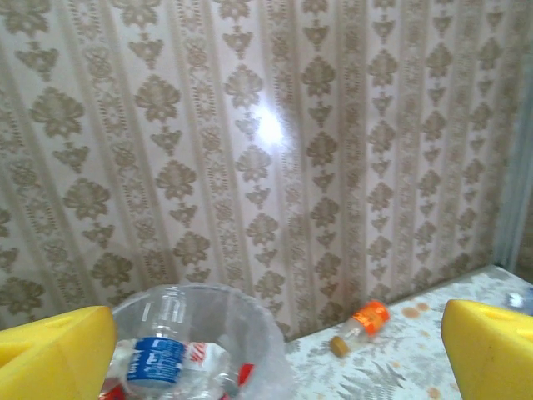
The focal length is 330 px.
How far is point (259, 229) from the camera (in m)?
0.646
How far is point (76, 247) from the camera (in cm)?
53.5
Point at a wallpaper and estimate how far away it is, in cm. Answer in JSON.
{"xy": [302, 153], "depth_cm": 62.5}
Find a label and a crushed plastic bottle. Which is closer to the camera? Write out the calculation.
Label: at (156, 358), depth ≈ 38.3 cm
Crushed plastic bottle: at (367, 321), depth ≈ 70.7 cm
Comparison: 38.3 < 70.7
Closer: label
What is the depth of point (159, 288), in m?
0.515
